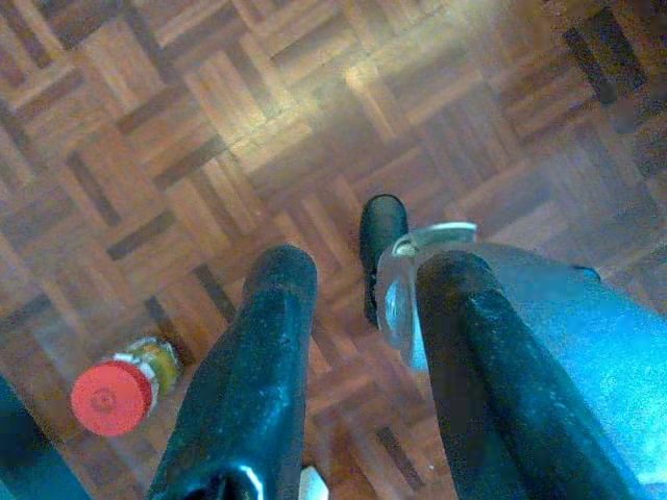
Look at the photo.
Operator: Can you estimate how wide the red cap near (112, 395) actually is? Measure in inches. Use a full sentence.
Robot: A grasp on the red cap near (112, 395) requires a jaw opening of about 4.0 inches.
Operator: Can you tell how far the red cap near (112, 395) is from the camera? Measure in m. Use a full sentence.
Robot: Along the camera's viewing axis, the red cap near (112, 395) is 0.562 metres out.
